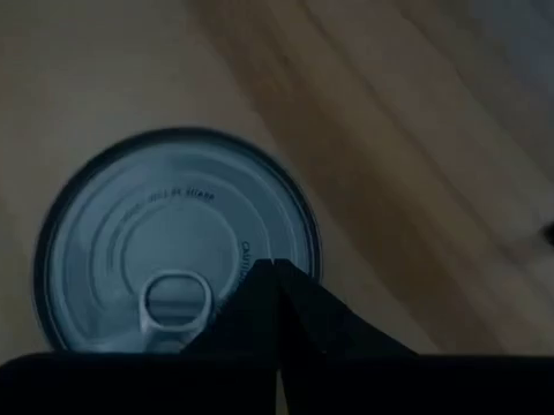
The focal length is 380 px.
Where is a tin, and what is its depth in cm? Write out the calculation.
Location: (181, 206)
Opposite edges: (35, 304), (287, 176)
Apparent span = sqrt((287 - 35)^2 + (304 - 176)^2) = 283 px
True span: about 8.7 cm
Depth = focal length * true span / apparent span = 380 * 8.7 / 283 = 11.7 cm
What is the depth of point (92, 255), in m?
0.116
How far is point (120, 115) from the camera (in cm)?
15.2
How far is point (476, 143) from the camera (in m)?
0.143
